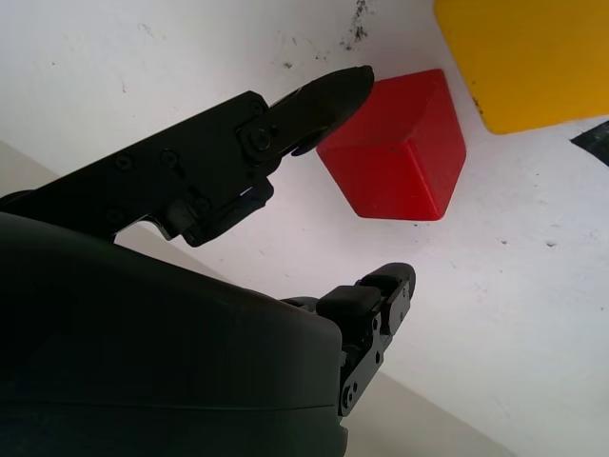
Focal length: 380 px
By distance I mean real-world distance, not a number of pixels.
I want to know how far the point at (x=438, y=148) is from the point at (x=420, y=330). Looks like 319 millimetres.
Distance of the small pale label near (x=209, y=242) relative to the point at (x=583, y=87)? I can't find the small pale label in this picture.
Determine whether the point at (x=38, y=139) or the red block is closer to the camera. The red block, I think.
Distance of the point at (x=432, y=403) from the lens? About 701 millimetres.
